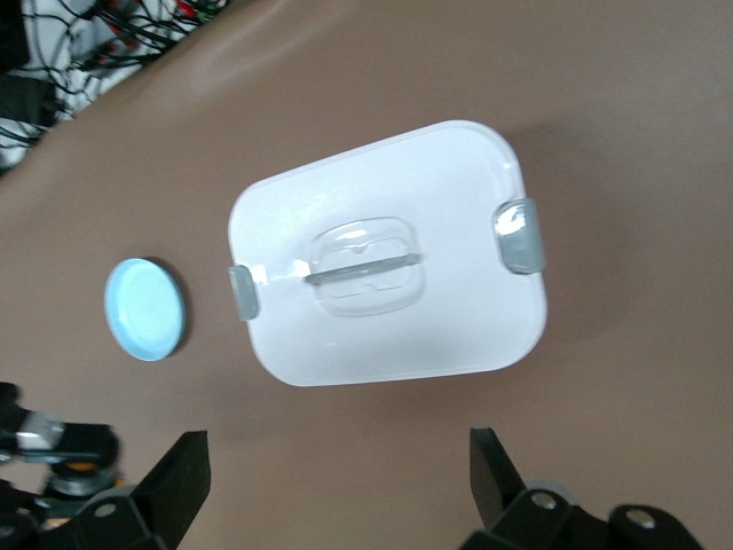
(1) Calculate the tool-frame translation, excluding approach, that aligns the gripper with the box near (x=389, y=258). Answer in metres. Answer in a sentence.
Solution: Aligning the claw with the box near (x=389, y=258) in the end effector's frame takes 0.034 metres right and 0.045 metres up.
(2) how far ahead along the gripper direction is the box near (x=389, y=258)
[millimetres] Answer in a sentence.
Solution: The forward offset of the box near (x=389, y=258) from the gripper's fingertips along the gripper's pointing direction is 287 millimetres.
